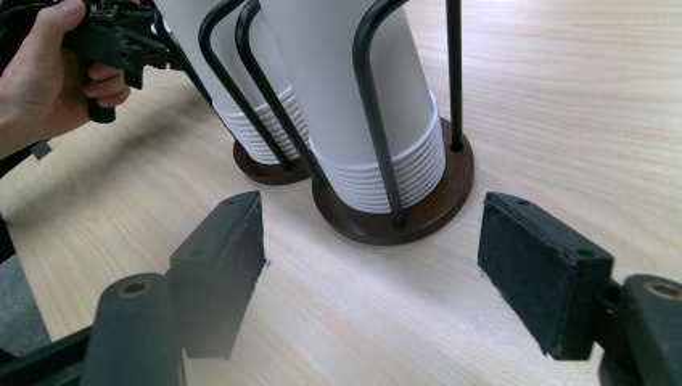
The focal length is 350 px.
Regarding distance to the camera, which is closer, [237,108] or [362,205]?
[362,205]

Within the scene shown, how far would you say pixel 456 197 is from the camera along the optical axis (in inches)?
8.02

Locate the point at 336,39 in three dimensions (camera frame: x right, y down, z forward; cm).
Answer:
(-0.1, -5.9, 13.4)

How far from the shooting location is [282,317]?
205mm

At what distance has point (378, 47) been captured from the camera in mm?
140

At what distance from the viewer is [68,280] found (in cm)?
28.7

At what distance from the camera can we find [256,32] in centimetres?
20.7

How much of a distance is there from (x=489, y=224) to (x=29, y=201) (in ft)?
1.603

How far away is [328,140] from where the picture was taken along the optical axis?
17.6 centimetres

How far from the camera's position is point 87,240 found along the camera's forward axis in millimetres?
311

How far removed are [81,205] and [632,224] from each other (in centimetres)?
44.4

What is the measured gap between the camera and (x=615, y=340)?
0.064 m

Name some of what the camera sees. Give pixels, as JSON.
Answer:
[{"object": "dark wire holder", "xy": [435, 200]}]

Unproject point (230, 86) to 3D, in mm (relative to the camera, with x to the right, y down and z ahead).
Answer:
(-64, -63, 205)

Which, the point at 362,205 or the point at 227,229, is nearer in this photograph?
the point at 227,229

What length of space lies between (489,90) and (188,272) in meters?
0.256

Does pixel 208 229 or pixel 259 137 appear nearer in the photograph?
pixel 208 229
